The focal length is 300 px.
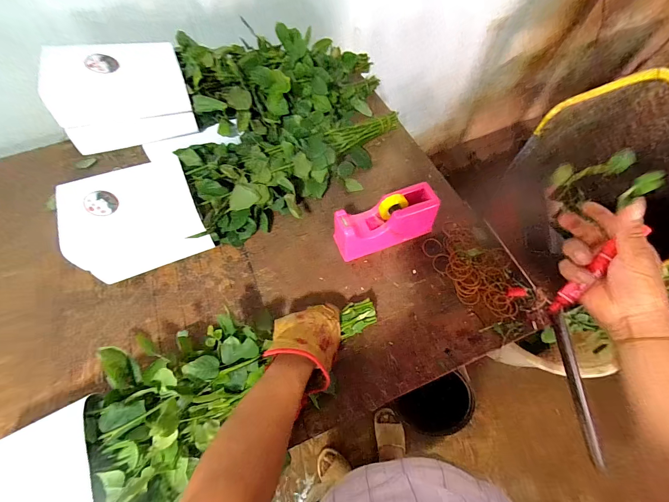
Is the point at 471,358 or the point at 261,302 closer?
the point at 471,358

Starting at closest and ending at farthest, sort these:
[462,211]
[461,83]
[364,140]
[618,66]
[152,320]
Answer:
[152,320], [462,211], [364,140], [461,83], [618,66]

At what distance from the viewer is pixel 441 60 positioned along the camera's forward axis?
1.273 m

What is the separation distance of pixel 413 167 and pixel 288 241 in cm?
35.2

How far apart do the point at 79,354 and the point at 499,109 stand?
76.99 inches

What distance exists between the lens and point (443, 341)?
1.735ft

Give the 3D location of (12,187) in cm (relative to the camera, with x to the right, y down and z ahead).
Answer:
(-78.2, -15.5, 72.5)

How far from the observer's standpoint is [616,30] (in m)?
1.537

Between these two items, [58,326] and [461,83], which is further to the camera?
[461,83]

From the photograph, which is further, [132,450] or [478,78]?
[478,78]

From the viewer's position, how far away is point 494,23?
117.8 centimetres

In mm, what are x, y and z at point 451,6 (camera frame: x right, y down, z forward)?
(439, -919, 1123)

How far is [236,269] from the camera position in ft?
1.999

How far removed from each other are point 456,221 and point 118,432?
670 millimetres

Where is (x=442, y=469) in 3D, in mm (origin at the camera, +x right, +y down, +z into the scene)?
(116, 237, 323)

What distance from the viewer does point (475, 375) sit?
1.185m

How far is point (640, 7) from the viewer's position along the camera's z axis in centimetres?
148.3

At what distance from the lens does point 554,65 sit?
1507 mm

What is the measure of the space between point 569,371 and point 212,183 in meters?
0.757

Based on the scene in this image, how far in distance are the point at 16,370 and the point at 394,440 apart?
107.5 centimetres

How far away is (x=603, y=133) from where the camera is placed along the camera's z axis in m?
0.584

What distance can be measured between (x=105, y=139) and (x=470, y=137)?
1.680m

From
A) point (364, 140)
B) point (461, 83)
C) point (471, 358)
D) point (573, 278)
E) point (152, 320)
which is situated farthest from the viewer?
point (461, 83)
